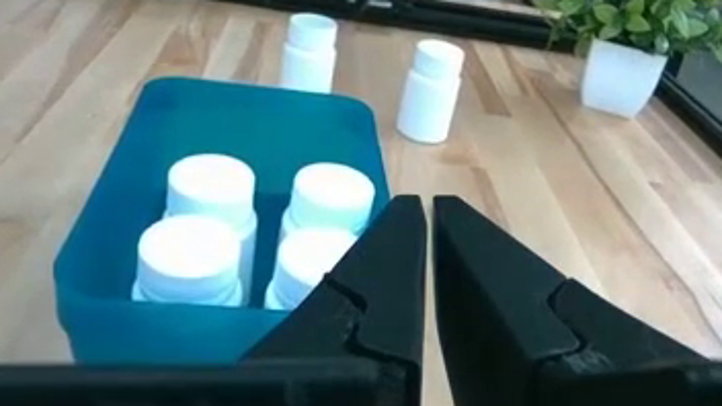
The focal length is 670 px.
Is the white pot at pixel <620, 76> positioned on the right or on the left of the bottle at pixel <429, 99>, as seen in the image?
=> right
Does the white pot at pixel <620, 76> have a width below 30 millimetres? Reply YES or NO.
=> NO
Is the bottle too wide for gripper fingers that max out at 70 millimetres? Reply YES or NO.
=> NO
